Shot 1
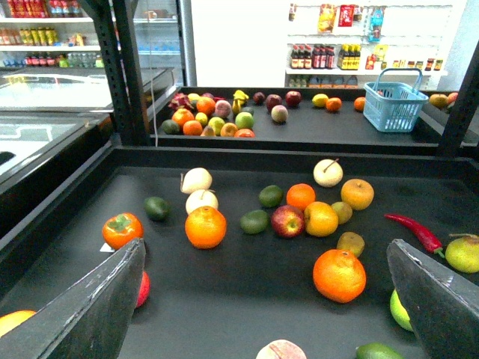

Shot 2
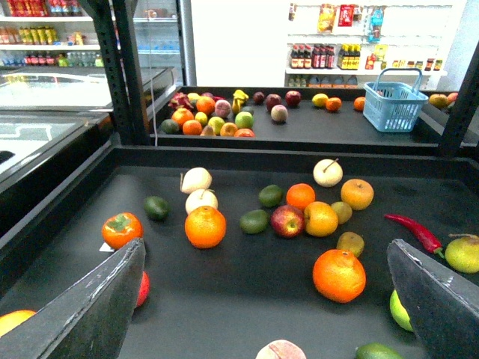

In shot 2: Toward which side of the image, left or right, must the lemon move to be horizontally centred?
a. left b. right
a
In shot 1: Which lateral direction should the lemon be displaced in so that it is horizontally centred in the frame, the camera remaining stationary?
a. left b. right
a
